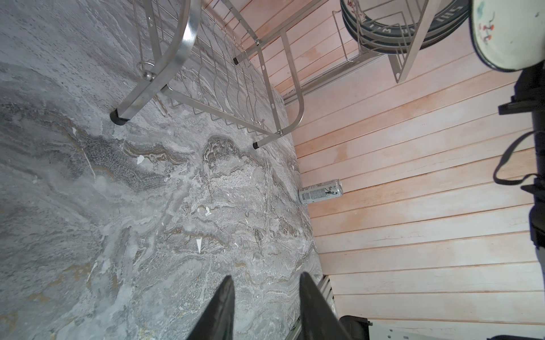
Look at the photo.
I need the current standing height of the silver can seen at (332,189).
I'd say 141mm.
